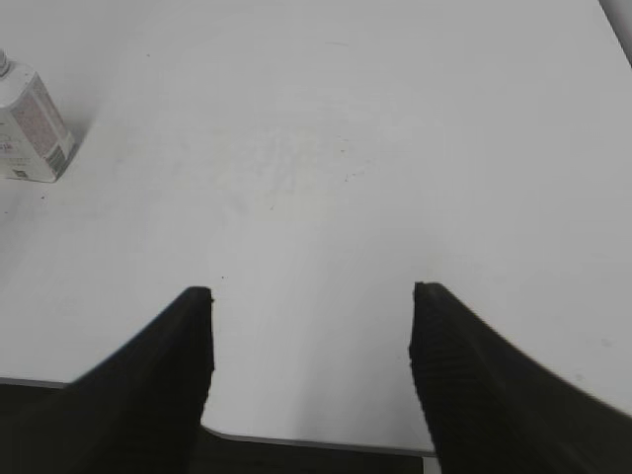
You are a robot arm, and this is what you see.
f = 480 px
Query: If the camera had to dodge the bottle at (36, 140), which way should it dodge, left or right?
1) left
2) right
Result: 2)
Query: For a person standing where the camera is and facing the same way, which hand, right or left, is nearer to the bottle at (36, 140)?
1) left
2) right
Result: 1)
